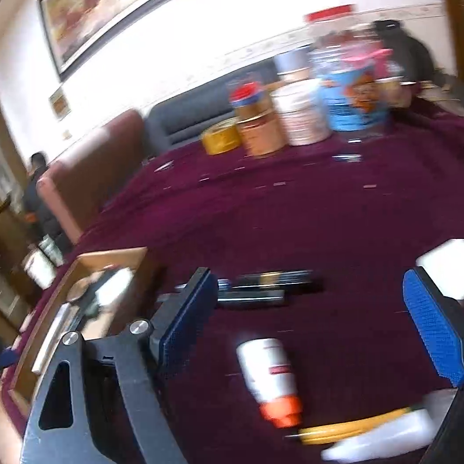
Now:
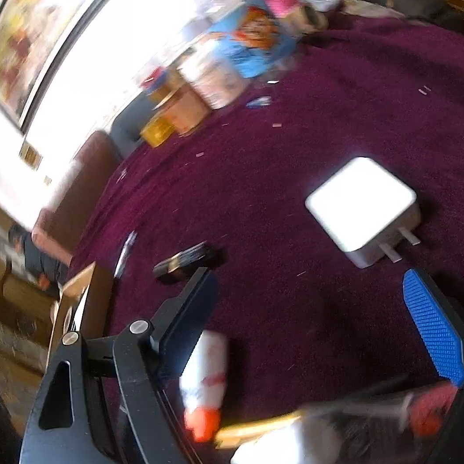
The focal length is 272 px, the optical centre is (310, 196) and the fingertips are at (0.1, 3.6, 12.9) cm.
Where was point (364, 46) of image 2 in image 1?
[449, 142]
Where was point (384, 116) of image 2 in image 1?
out of view
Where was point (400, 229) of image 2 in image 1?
out of view
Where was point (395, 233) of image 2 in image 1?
out of view
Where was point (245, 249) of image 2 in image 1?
[340, 284]
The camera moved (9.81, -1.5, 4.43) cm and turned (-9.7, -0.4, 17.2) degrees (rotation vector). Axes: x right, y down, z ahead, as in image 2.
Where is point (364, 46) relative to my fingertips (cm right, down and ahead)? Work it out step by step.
Same point in image 1: (449, 142)
Lens distortion: too large to triangulate
Depth ≈ 27.3 cm
Right of the camera ≈ 6.3 cm
Down from the camera ≈ -17.2 cm
Offset = (right, down, depth) - fingertips = (6.3, -17.2, 27.3) - (0.1, 3.6, 12.9) = (6.2, -20.8, 14.4) cm
Between the fingers? no
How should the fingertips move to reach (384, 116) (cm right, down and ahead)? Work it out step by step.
Same point in image 1: out of view, so can't triangulate
Depth ≈ 21.1 cm
Right of the camera ≈ 6.2 cm
Down from the camera ≈ -6.6 cm
Offset = (right, down, depth) - fingertips = (6.2, -6.6, 21.1) - (0.1, 3.6, 12.9) = (6.1, -10.2, 8.2) cm
Between the fingers? no
